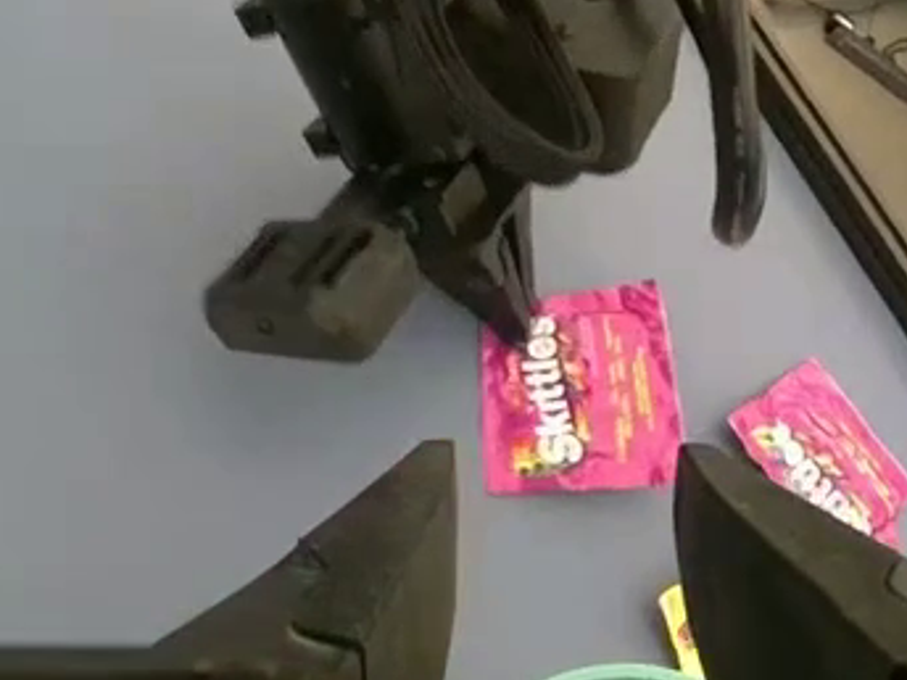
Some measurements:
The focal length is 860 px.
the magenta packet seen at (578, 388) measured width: 0.071 m.
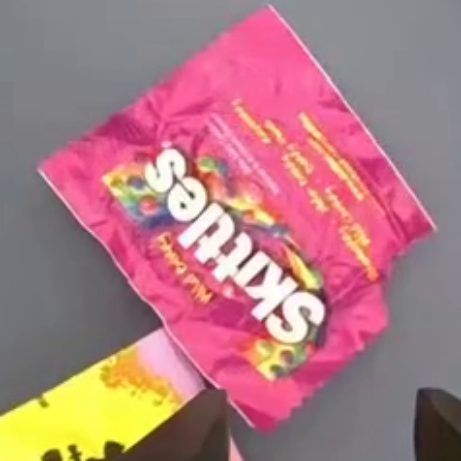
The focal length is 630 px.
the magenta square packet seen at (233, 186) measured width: 0.071 m.
